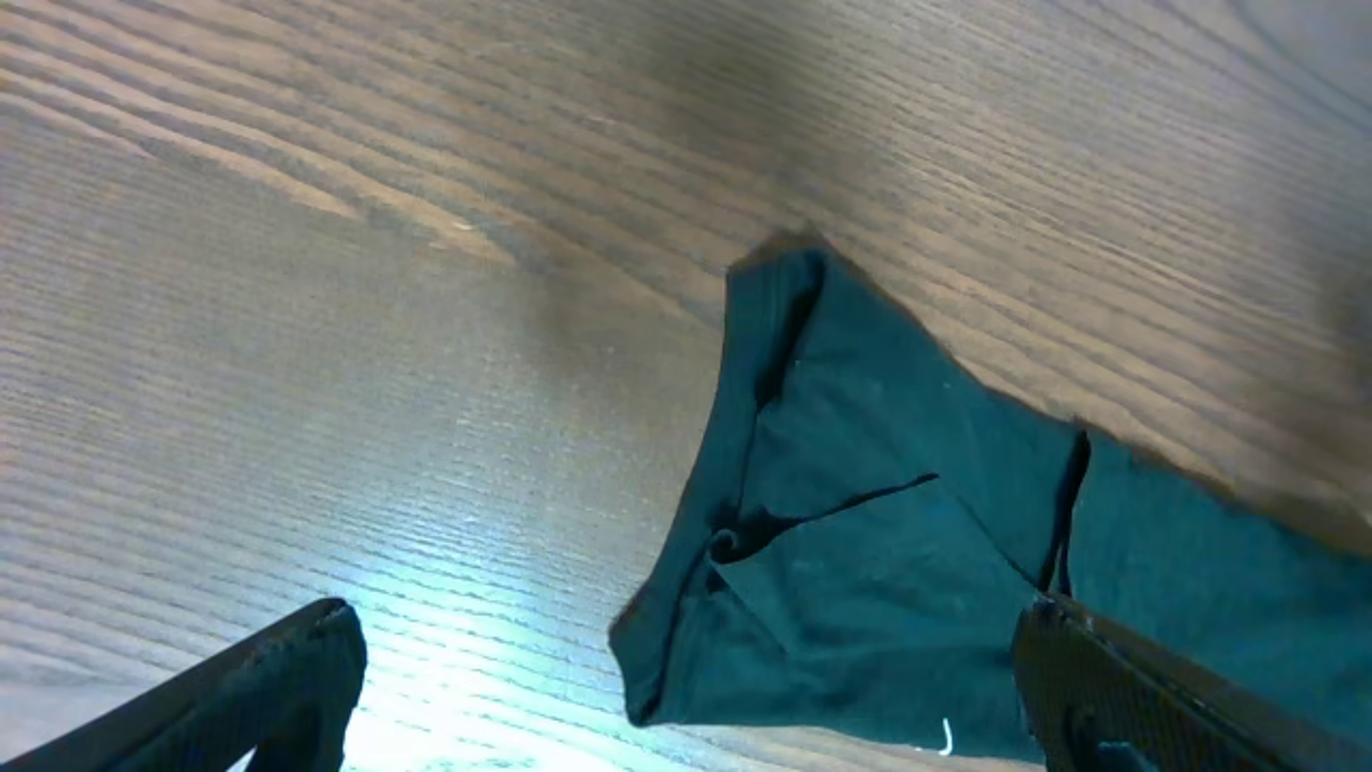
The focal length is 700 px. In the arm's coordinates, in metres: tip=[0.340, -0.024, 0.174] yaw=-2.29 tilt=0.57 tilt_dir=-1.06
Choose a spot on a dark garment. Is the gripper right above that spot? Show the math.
Dark garment: pixel (888, 494)
Going straight down, the gripper lands at: (592, 508)
Offset right in the image: about 0.125 m
Offset up in the image: about 0.004 m
Image right, in the arm's axes = (cos(yaw), sin(yaw)) = (cos(-2.29), sin(-2.29)) = (-0.659, -0.752)
Image up, in the arm's axes = (-sin(yaw), cos(yaw)) = (0.752, -0.659)
Move = offset right * image right + offset up * image up = 0.125 * (-0.659, -0.752) + 0.004 * (0.752, -0.659) = (-0.079, -0.097) m
Goal = tip + move = (0.340, -0.024) + (-0.079, -0.097) = (0.261, -0.121) m
Distance to move = sqrt((-0.079)^2 + (-0.097)^2) = 0.125 m
Lined up (within 0.02 m)? 0.125 >= 0.02, so no
